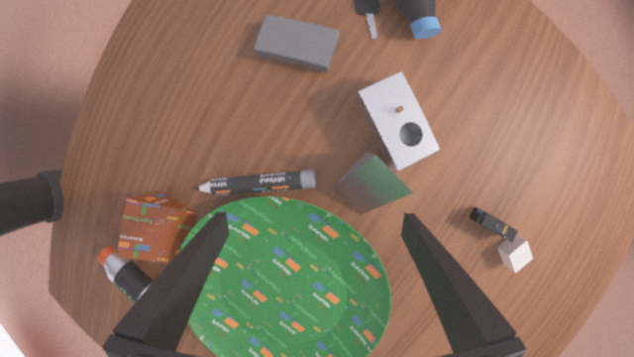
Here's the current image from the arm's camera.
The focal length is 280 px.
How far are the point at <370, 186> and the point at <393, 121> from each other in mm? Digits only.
61
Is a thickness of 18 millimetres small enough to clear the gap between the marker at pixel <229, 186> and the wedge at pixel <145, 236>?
yes
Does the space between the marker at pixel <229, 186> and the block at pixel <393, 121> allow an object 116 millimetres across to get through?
no
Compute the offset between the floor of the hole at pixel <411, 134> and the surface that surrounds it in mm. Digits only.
39
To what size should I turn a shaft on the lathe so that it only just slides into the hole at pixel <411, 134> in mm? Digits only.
22
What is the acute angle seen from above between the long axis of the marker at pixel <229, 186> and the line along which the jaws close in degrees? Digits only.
6
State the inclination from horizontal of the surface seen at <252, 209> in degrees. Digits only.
34
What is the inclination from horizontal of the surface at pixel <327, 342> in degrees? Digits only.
28
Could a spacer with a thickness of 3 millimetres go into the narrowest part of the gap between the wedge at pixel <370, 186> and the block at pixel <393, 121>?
yes
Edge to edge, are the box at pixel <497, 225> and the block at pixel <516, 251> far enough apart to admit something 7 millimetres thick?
yes
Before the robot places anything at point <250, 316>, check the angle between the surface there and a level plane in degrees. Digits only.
0
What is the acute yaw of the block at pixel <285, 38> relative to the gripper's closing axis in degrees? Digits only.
17
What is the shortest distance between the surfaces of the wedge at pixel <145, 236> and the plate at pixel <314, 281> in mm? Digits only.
24
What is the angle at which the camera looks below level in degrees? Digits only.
82
